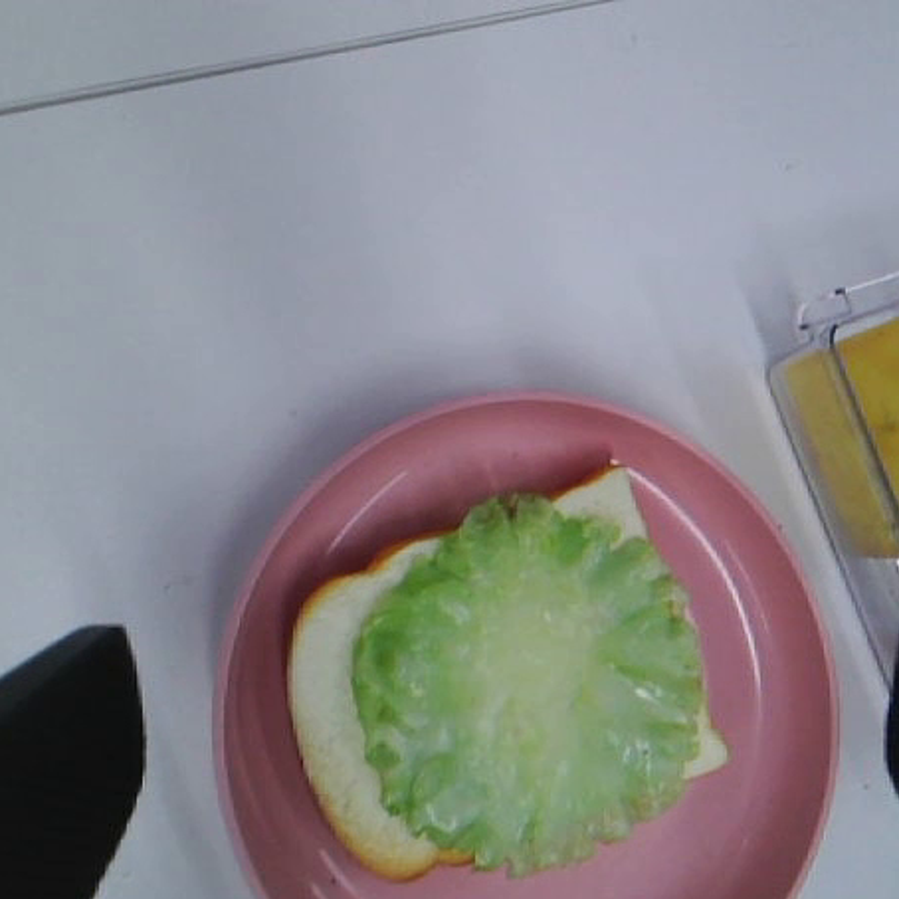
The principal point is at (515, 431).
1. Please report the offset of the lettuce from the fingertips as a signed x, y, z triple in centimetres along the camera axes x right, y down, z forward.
(0.5, 4.7, 19.3)
